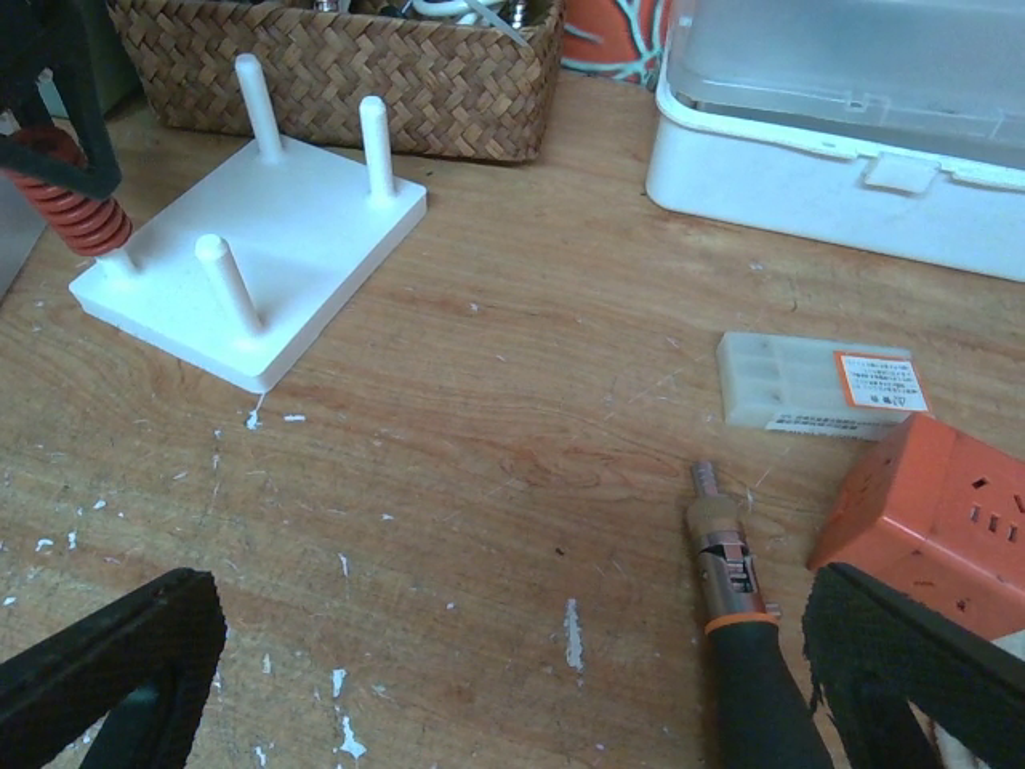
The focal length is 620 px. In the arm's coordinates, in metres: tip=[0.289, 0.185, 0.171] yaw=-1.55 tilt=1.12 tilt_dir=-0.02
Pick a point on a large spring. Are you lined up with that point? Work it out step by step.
Large spring: pixel (93, 228)
Where the gripper would land, going straight down: (483, 739)
Error right in the image: about -0.183 m
Error up in the image: about 0.188 m
Image right, in the arm's axes = (cos(yaw), sin(yaw)) = (cos(-1.55), sin(-1.55)) = (0.021, -1.000)
Image up, in the arm's axes = (-sin(yaw), cos(yaw)) = (1.000, 0.021)
Move = error right * image right + error up * image up = -0.183 * (0.021, -1.000) + 0.188 * (1.000, 0.021) = (0.184, 0.187) m
Goal = tip + move = (0.289, 0.185) + (0.184, 0.187) = (0.473, 0.372) m
Length of the move = sqrt(0.184^2 + 0.187^2) = 0.262 m
Lined up (within 0.02 m)? 0.262 >= 0.02, so no
